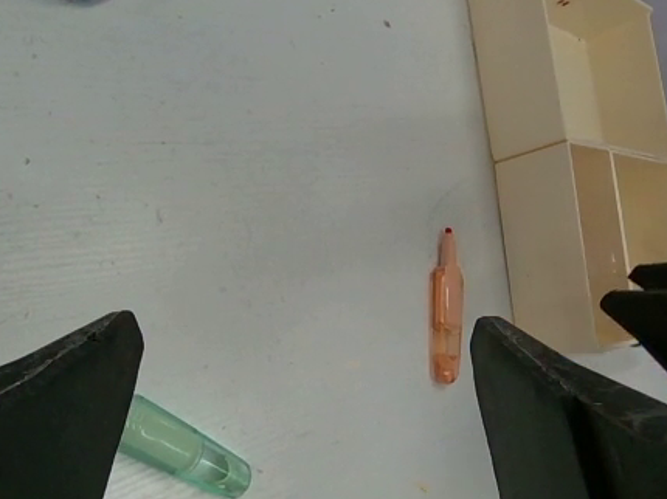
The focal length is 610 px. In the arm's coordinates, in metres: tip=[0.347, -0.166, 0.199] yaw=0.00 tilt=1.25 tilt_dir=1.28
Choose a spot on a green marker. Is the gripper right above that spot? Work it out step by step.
Green marker: at (185, 450)
Spot straight below the gripper: (62, 369)
Gap right in the picture ≈ 0.060 m
Gap up in the picture ≈ -0.036 m
Picture right, in the arm's axes = (cos(yaw), sin(yaw)) = (cos(0.00), sin(0.00)) = (1.000, 0.000)
Picture up, in the arm's axes = (-sin(yaw), cos(yaw)) = (0.000, 1.000)
Move = gap right × picture right + gap up × picture up = 0.060 × (1.000, 0.000) + (-0.036) × (0.000, 1.000) = (0.060, -0.036) m
Goal = tip + move = (0.347, -0.166) + (0.060, -0.036) = (0.407, -0.202) m
Distance to move = √(0.060² + (-0.036)²) = 0.070 m
Lined up (within 0.02 m)? 0.070 ≥ 0.02, so no
